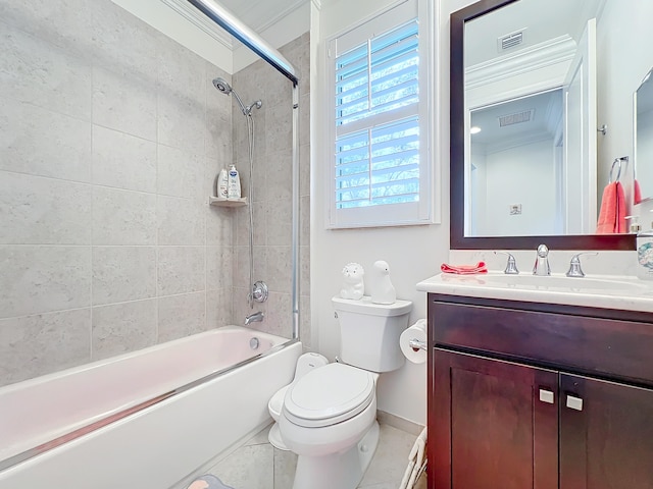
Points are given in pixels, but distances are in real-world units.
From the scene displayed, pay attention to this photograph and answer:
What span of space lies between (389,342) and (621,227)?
39.3 inches

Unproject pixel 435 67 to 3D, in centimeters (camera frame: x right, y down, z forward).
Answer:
(52, -85, 137)

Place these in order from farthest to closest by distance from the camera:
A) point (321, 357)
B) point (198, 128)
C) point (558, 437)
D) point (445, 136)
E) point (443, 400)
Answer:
1. point (198, 128)
2. point (321, 357)
3. point (445, 136)
4. point (443, 400)
5. point (558, 437)

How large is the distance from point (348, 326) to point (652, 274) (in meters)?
1.12

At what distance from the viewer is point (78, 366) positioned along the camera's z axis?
140cm

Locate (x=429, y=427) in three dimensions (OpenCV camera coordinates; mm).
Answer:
(347, 619, 961)

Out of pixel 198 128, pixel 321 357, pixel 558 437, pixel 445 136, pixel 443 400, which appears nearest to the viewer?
pixel 558 437

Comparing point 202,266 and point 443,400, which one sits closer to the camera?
point 443,400

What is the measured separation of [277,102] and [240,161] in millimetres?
498

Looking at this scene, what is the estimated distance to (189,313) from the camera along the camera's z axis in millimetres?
1882

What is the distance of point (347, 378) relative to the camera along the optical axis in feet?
4.05

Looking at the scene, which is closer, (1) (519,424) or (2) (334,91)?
(1) (519,424)

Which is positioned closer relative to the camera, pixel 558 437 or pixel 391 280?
pixel 558 437

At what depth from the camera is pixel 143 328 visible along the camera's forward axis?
1649 millimetres

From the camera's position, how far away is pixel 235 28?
1.29 meters

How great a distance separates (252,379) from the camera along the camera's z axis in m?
1.45

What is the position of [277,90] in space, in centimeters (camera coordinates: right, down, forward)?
(-33, -104, 191)

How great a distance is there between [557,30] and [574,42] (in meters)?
0.09

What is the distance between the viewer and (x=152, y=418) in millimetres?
1051

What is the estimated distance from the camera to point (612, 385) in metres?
0.70

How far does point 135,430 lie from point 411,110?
1782mm

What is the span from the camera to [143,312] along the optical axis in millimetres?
1651

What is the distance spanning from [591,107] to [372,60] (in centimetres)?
101
